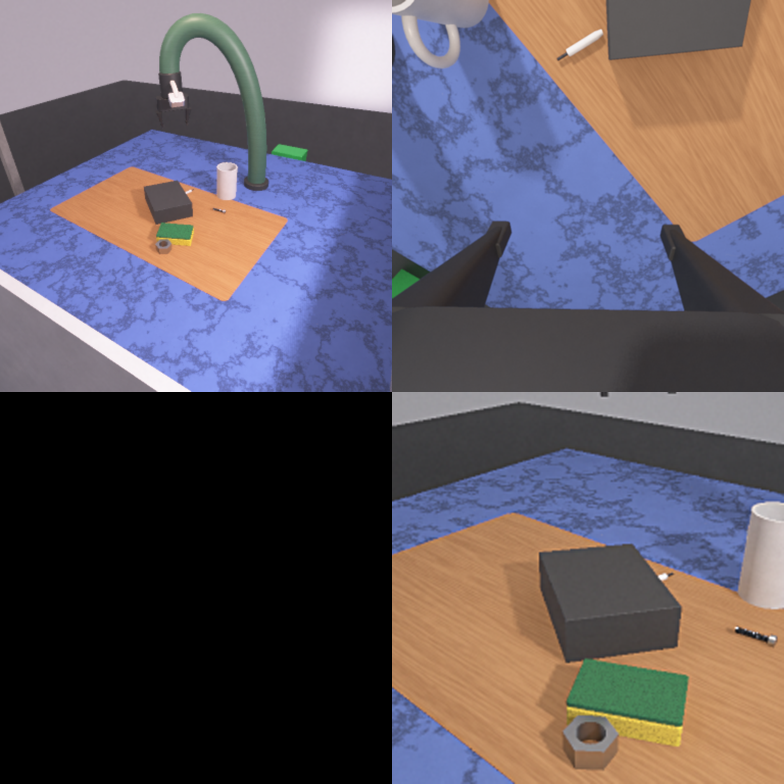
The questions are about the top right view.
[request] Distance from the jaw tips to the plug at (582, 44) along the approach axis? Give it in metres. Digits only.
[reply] 0.212
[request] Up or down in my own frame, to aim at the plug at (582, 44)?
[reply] up
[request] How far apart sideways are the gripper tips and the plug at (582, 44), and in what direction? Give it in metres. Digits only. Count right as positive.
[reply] -0.007
